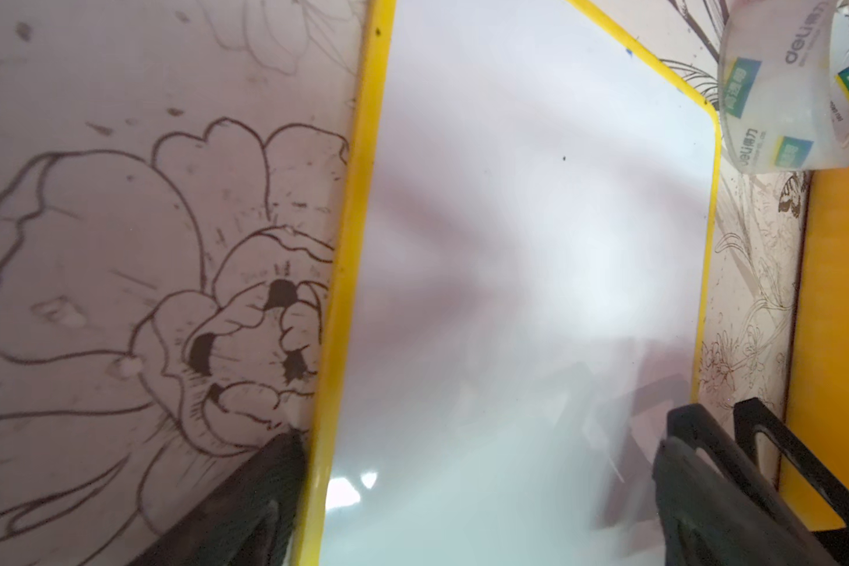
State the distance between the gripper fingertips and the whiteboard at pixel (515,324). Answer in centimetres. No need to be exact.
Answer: Approximately 5 centimeters.
